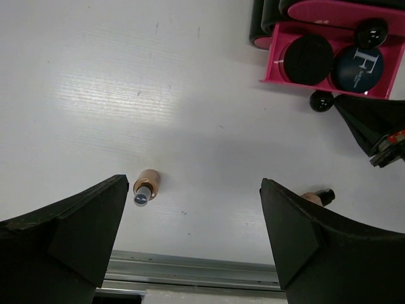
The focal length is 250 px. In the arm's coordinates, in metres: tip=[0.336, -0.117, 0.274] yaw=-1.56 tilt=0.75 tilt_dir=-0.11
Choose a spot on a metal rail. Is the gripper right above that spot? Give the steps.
Metal rail: pixel (190, 269)
Going straight down, the gripper lands at: (182, 142)
Gap right in the picture ≈ 0.012 m
Gap up in the picture ≈ -0.235 m
Picture right, in the arm's axes = (cos(yaw), sin(yaw)) = (cos(-1.56), sin(-1.56)) = (0.011, -1.000)
Picture up, in the arm's axes = (-sin(yaw), cos(yaw)) = (1.000, 0.011)
Move = gap right × picture right + gap up × picture up = 0.012 × (0.011, -1.000) + (-0.235) × (1.000, 0.011) = (-0.235, -0.015) m
Target = tip + move = (0.336, -0.117) + (-0.235, -0.015) = (0.101, -0.132) m
Length of the move = √((-0.235)² + (-0.015)²) = 0.235 m
Lined up (within 0.02 m)? 0.235 ≥ 0.02, so no
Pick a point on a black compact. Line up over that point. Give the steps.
Black compact: pixel (308, 58)
Going straight down, the gripper lands at: (182, 142)
Gap right in the picture ≈ 0.154 m
Gap up in the picture ≈ 0.113 m
Picture right, in the arm's axes = (cos(yaw), sin(yaw)) = (cos(-1.56), sin(-1.56)) = (0.011, -1.000)
Picture up, in the arm's axes = (-sin(yaw), cos(yaw)) = (1.000, 0.011)
Move = gap right × picture right + gap up × picture up = 0.154 × (0.011, -1.000) + 0.113 × (1.000, 0.011) = (0.115, -0.153) m
Target = tip + move = (0.336, -0.117) + (0.115, -0.153) = (0.451, -0.270) m
Length of the move = √(0.115² + (-0.153)²) = 0.191 m
Lined up before moving (within 0.02 m)? 0.191 ≥ 0.02, so no
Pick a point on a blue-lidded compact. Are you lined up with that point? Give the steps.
Blue-lidded compact: pixel (358, 68)
Going straight down, the gripper lands at: (182, 142)
Gap right in the picture ≈ 0.224 m
Gap up in the picture ≈ 0.104 m
Picture right, in the arm's axes = (cos(yaw), sin(yaw)) = (cos(-1.56), sin(-1.56)) = (0.011, -1.000)
Picture up, in the arm's axes = (-sin(yaw), cos(yaw)) = (1.000, 0.011)
Move = gap right × picture right + gap up × picture up = 0.224 × (0.011, -1.000) + 0.104 × (1.000, 0.011) = (0.106, -0.223) m
Target = tip + move = (0.336, -0.117) + (0.106, -0.223) = (0.442, -0.340) m
Length of the move = √(0.106² + (-0.223)²) = 0.247 m
Lined up (within 0.02 m)? 0.247 ≥ 0.02, so no
